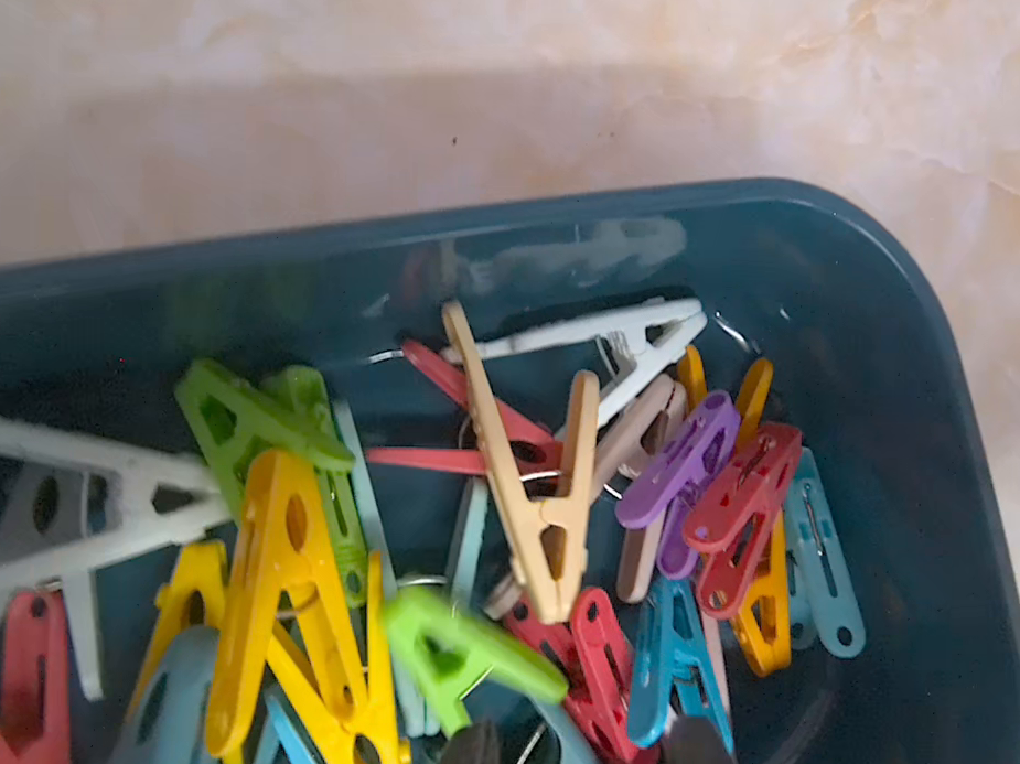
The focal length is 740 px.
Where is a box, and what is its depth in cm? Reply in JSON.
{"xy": [914, 518], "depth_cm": 20.6}
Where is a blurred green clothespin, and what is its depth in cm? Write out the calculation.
Pixel: (462, 656)
Opposite edges: (429, 712), (493, 625)
Apparent size = sqrt((493 - 429)**2 + (712 - 625)**2) = 108 px
Real size ~ 2.4 cm
Depth = focal length * real size / apparent size = 740 * 2.4 / 108 = 16.4 cm
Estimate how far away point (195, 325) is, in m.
0.153
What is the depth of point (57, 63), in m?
0.186
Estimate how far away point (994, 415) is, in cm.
26.9
